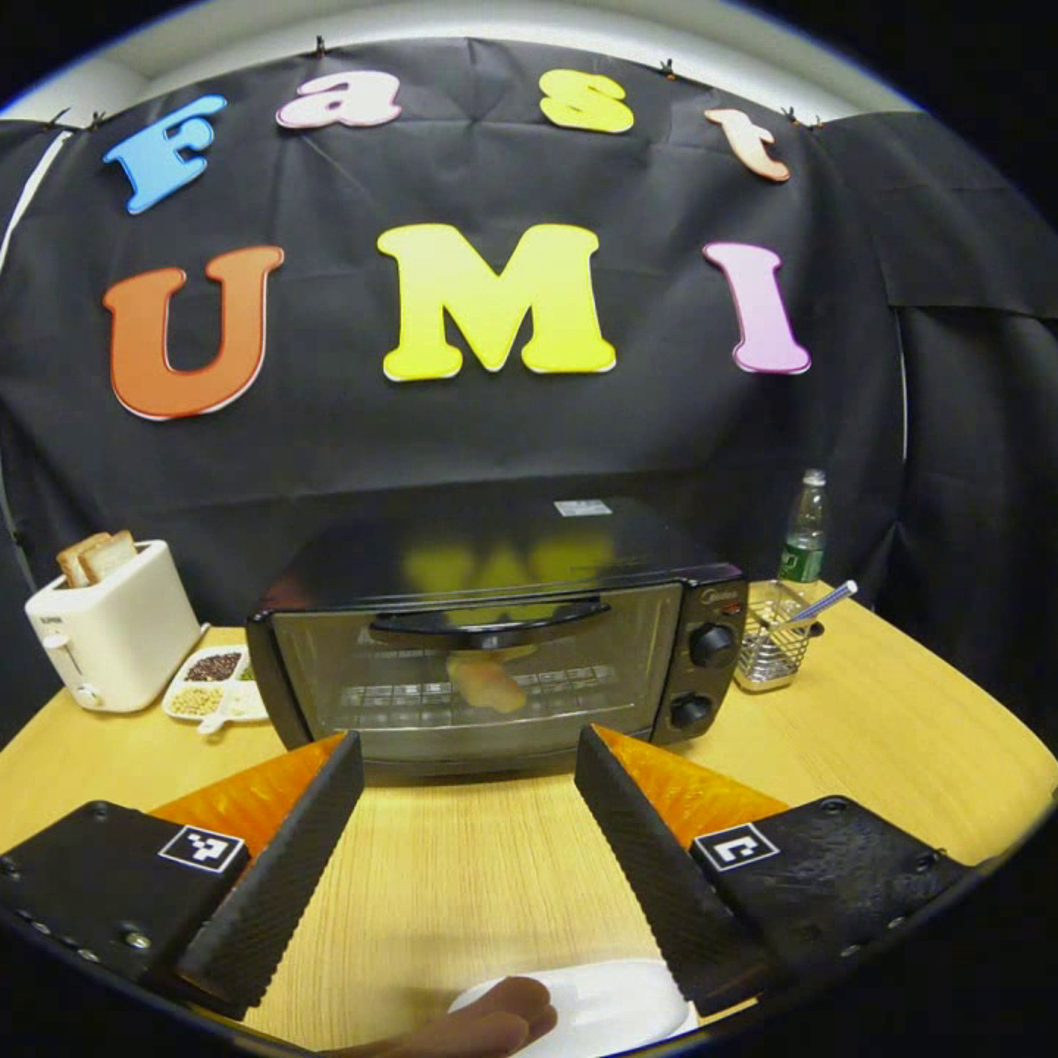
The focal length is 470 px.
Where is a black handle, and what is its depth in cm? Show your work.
Pixel: (413, 629)
Opposite edges: (373, 637), (592, 619)
Size in the image = √((592 − 373)² + (637 − 619)²) = 220 px
Physical size ≈ 11.7 cm
Depth = focal length × physical size / size in the image = 470 × 11.7 / 220 = 25.0 cm
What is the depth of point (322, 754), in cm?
12.5
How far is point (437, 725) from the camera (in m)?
0.30
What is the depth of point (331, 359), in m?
0.57
